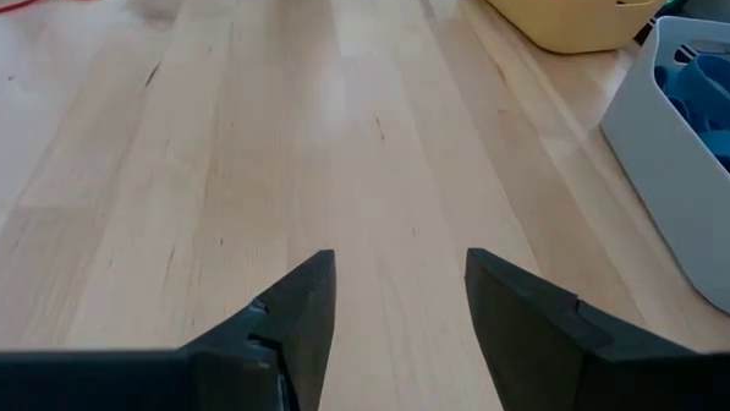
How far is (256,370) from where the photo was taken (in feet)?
0.165

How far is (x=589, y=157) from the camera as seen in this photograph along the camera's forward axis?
29.7cm

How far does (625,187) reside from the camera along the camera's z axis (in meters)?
0.280

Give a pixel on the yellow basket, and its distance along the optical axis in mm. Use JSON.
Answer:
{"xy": [582, 12], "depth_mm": 354}

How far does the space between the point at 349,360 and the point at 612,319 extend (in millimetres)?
133

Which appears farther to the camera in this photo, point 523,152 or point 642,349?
point 523,152

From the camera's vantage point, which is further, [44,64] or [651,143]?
[44,64]

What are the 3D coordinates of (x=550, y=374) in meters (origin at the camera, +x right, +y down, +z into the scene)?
(0.031, 0.028, 0.067)

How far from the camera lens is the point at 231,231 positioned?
214 millimetres

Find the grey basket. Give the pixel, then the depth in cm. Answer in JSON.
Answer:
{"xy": [692, 154], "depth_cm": 23.0}

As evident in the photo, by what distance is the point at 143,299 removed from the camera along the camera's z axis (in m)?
0.184

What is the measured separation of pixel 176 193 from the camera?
22.5cm

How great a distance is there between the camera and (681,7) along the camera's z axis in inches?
108.25

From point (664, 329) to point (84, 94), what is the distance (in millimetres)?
382

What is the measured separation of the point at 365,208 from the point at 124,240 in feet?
0.424

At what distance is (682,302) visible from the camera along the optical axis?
8.83 inches

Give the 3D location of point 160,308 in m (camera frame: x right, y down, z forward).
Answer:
(-0.094, 0.048, 0.183)

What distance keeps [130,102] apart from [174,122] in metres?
0.039

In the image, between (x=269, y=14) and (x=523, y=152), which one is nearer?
(x=523, y=152)
